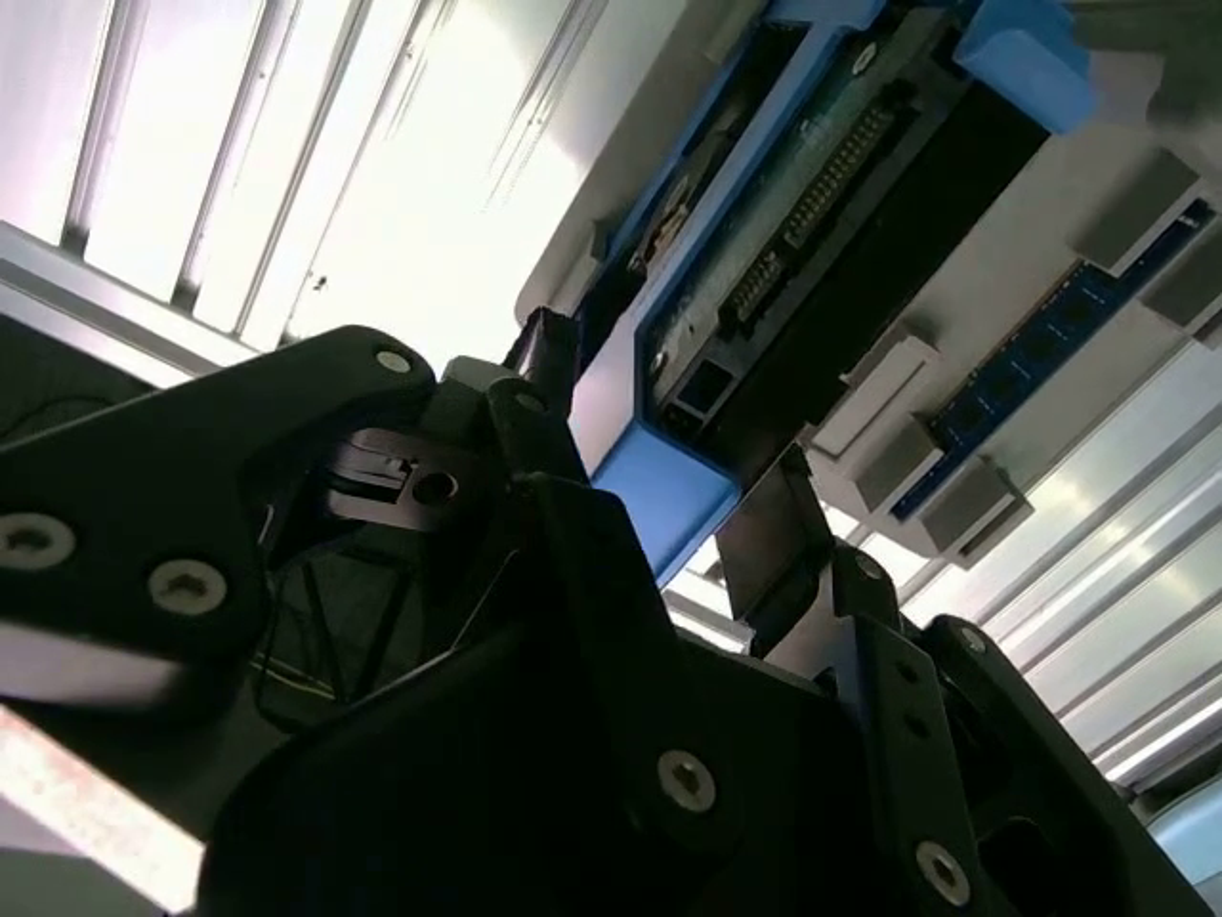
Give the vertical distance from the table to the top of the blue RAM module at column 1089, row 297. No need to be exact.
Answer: 31 mm.
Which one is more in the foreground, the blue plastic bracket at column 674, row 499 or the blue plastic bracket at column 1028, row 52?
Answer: The blue plastic bracket at column 1028, row 52.
